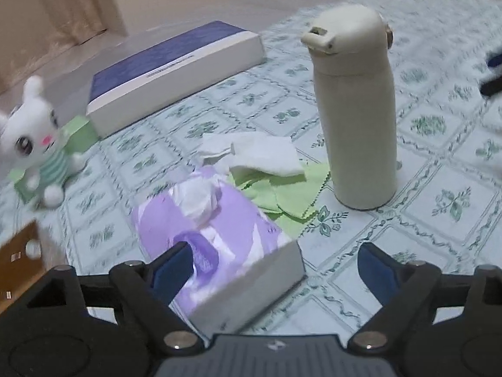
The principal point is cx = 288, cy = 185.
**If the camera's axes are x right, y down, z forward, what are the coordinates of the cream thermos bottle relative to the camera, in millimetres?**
(59, -46, 237)

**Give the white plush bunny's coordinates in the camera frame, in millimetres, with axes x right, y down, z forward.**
(-346, -32, 373)

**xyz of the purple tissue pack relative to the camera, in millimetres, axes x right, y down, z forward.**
(-40, 50, 227)

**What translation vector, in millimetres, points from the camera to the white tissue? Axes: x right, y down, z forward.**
(-18, -14, 352)

